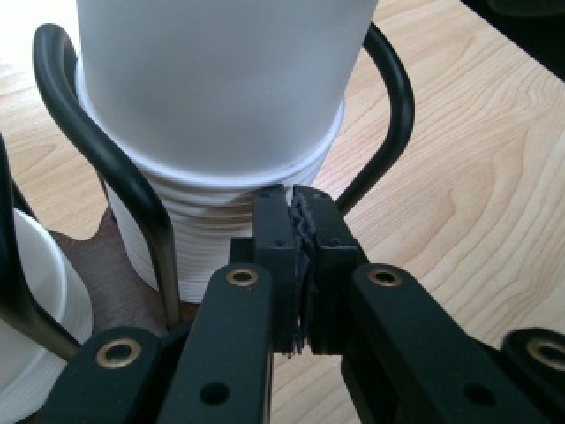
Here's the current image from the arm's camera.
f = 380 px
pixel [269, 287] depth from viewpoint:
2.7 inches.
lens-to-pixel [549, 258] distance:
10.6 inches.
pixel [25, 20]-pixel [235, 110] closer to camera:
Pixel [235, 110].
lens-to-pixel [20, 184] distance:
7.7 inches.
pixel [200, 75] depth value:
2.4 inches.
Distance (pixel [20, 184], pixel [200, 75]):
7.4 inches.
